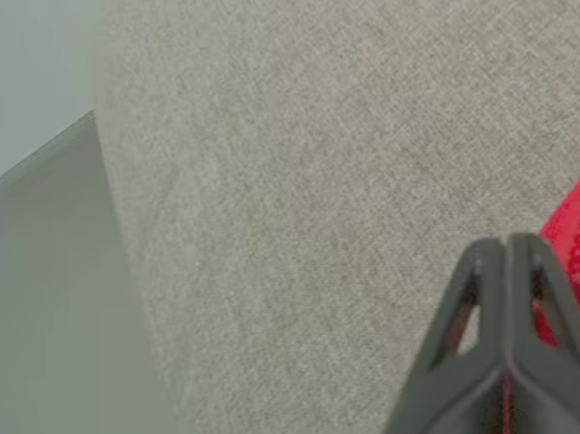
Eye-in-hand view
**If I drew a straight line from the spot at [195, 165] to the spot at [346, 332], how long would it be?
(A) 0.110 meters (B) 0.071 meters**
(A) 0.110 meters

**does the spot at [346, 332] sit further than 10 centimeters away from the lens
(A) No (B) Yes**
(B) Yes

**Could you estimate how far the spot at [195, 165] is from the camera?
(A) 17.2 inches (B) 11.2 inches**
(B) 11.2 inches

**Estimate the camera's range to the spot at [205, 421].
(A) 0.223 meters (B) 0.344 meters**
(A) 0.223 meters

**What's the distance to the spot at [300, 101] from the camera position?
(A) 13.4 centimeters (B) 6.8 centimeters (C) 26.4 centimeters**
(C) 26.4 centimeters

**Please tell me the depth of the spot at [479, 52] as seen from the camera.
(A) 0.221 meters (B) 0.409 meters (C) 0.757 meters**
(A) 0.221 meters

